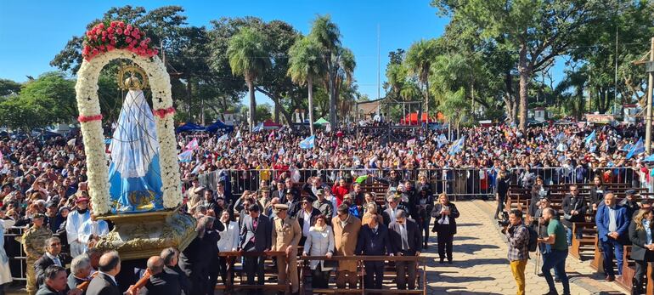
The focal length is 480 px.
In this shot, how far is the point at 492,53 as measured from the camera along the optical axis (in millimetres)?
44844

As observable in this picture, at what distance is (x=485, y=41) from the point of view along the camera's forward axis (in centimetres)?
4303

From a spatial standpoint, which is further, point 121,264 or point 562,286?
point 562,286

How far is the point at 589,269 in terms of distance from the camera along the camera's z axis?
32.6 feet

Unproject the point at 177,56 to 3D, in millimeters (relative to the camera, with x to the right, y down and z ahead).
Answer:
(-15776, -9619, 51125)

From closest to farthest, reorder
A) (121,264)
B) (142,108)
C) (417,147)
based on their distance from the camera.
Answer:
(121,264), (142,108), (417,147)

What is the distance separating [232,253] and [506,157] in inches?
655

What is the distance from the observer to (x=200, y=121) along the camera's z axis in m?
74.1

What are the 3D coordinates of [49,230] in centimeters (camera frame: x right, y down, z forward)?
(-443, 133, 771)

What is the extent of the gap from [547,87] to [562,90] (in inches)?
557

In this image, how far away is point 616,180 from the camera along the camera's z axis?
1723 cm

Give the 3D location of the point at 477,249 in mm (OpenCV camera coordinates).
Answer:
(3601, 2435, 11539)

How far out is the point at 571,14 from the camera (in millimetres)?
35375

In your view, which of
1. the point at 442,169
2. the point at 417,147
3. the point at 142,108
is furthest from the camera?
the point at 417,147

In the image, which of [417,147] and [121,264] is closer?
[121,264]

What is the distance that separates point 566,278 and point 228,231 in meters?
5.83

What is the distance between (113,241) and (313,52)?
30.6m

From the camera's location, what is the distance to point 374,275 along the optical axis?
8391 mm

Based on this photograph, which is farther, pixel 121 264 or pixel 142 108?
pixel 142 108

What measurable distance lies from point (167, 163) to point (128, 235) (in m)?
1.29

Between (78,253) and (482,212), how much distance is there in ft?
40.5

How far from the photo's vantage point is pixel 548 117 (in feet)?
235

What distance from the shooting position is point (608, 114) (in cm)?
5638
